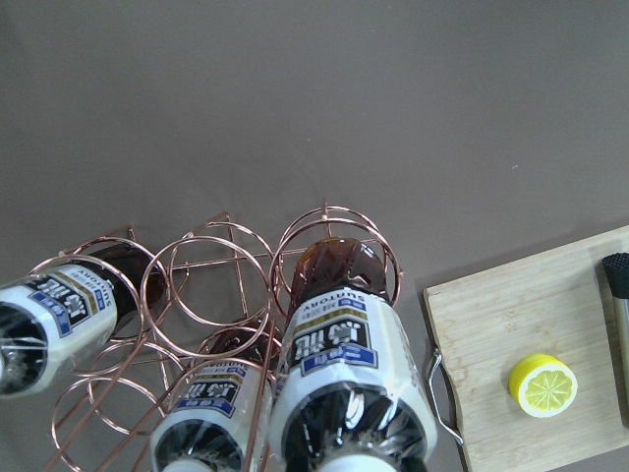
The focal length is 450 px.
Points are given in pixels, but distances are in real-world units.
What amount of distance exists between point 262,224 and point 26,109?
21.8cm

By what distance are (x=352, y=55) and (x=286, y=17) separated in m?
0.06

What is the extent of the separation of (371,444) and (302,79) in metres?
0.31

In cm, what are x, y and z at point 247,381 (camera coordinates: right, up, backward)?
(-3.9, -8.3, -25.9)

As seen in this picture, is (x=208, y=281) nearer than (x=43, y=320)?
No

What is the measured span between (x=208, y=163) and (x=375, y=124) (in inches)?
5.93

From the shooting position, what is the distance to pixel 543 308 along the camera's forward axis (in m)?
0.44

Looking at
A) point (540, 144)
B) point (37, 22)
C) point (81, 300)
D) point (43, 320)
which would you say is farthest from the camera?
point (540, 144)

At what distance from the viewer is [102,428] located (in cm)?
45.2

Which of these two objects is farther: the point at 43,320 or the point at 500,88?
the point at 500,88

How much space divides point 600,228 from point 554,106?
0.13 metres

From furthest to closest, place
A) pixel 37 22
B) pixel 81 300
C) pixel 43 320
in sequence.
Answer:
pixel 37 22
pixel 81 300
pixel 43 320

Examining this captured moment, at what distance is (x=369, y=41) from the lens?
0.38 metres

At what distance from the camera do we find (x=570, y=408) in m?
0.47

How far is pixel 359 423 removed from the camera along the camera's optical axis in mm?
150

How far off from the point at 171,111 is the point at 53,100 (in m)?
0.10

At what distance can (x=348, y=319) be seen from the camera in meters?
0.20

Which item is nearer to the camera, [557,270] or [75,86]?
[75,86]

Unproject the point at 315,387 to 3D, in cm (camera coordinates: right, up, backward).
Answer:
(0.0, -5.5, -16.4)

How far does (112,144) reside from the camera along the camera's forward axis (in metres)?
0.39

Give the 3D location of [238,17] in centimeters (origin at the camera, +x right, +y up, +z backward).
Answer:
(-6.3, 17.8, -37.1)

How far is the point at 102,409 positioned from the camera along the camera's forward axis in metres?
0.45

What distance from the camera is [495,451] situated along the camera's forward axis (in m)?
0.47
